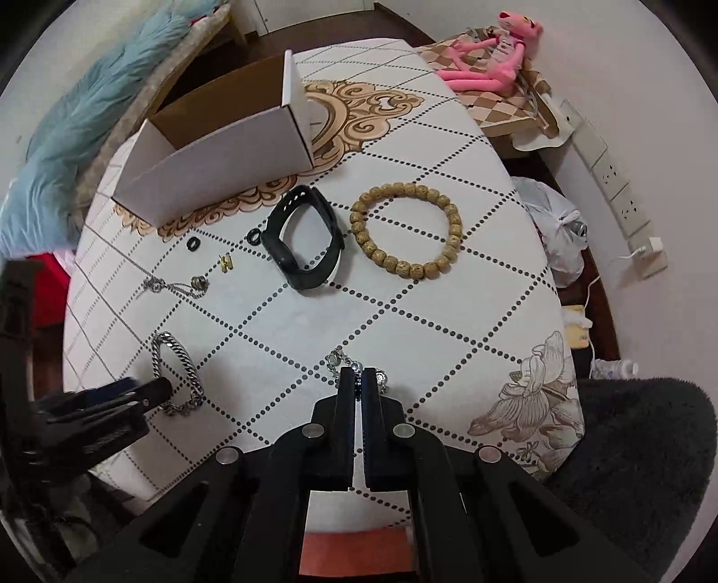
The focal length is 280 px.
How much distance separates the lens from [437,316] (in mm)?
167

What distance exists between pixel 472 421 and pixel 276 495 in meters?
0.133

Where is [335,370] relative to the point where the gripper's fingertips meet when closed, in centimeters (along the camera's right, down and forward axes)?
(-1.4, 0.4, 3.9)

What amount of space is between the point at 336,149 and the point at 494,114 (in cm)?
53.0

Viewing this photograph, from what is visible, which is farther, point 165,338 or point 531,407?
point 165,338

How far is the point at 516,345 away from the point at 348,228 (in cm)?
13.9

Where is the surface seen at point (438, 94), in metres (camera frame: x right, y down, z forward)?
(0.086, -0.222, 0.220)

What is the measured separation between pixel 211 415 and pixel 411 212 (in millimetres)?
207

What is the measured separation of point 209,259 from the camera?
0.668 feet

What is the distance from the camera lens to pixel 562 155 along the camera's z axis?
19.19 inches

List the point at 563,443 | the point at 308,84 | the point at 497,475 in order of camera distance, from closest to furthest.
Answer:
the point at 497,475, the point at 563,443, the point at 308,84

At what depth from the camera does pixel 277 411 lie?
16.6 cm

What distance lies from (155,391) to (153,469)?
0.299 feet

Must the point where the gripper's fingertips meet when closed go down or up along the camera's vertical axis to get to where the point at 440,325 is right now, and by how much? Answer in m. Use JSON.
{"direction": "up", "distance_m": 0.024}

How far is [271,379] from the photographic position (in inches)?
6.77

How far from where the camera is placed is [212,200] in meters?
0.216

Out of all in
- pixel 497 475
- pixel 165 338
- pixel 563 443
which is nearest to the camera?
pixel 497 475

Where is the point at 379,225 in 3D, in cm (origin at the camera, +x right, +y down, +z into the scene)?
(1.6, -5.6, 18.8)

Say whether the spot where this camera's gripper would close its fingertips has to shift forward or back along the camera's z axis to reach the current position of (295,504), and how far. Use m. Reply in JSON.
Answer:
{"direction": "back", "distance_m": 0.080}

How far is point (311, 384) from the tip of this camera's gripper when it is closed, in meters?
0.050

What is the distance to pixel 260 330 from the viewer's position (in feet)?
0.595

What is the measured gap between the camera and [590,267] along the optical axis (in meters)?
0.505

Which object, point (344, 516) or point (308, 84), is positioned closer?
point (344, 516)

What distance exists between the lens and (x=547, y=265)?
0.545 feet

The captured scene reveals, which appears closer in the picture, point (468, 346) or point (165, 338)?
point (468, 346)

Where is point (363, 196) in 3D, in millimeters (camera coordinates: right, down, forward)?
(5, -78, 188)

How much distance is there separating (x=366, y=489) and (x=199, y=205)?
267 millimetres
